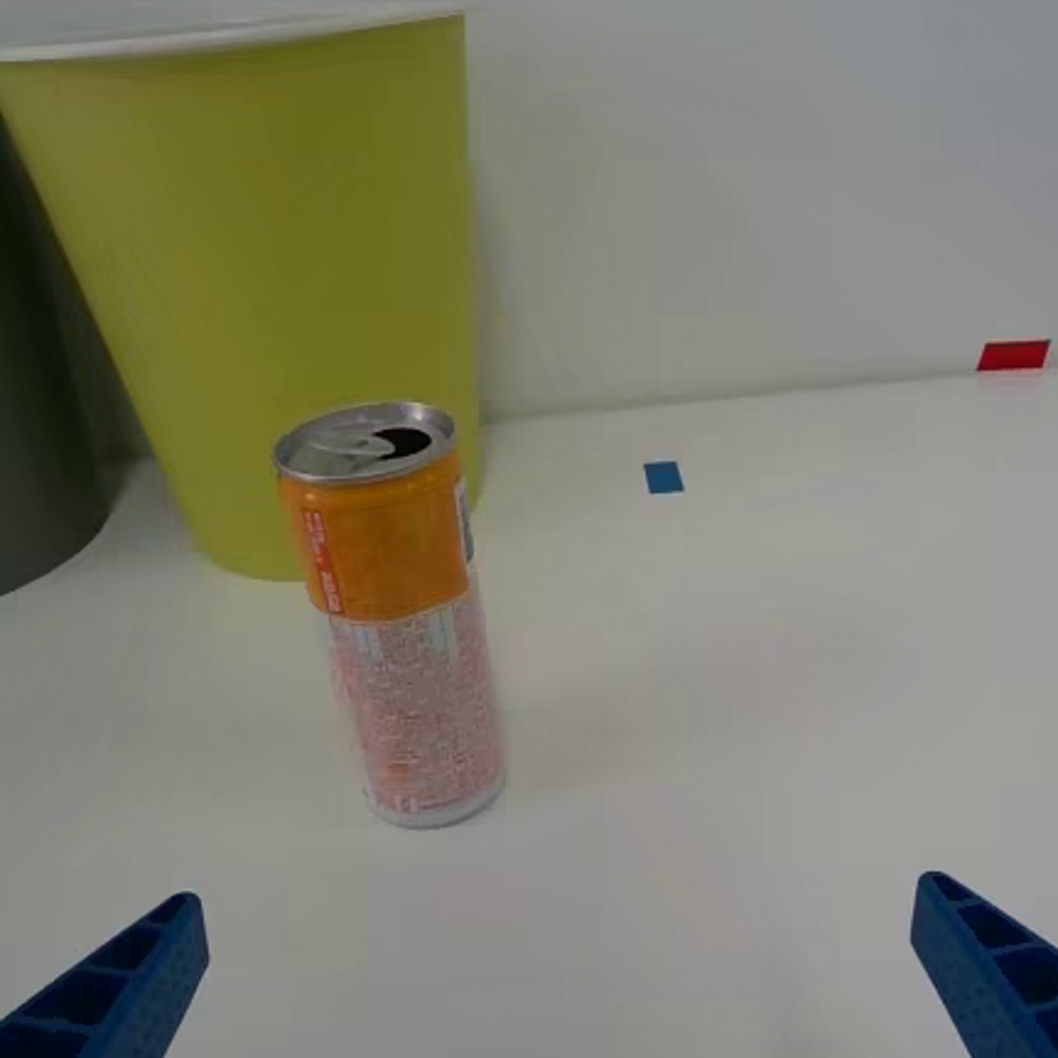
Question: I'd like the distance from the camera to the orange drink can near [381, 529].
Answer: 25.7 cm

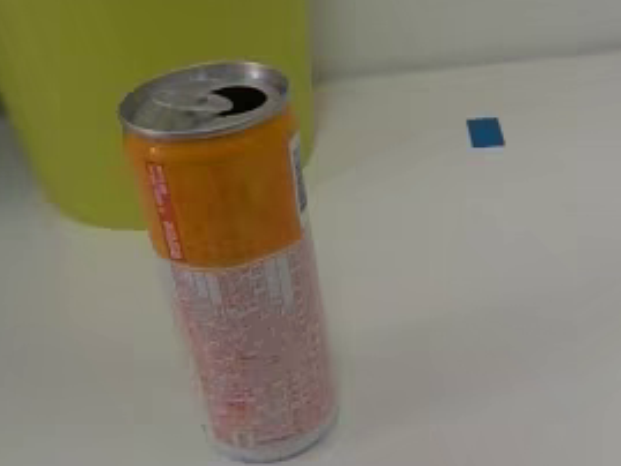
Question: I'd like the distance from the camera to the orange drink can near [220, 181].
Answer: 25.7 cm

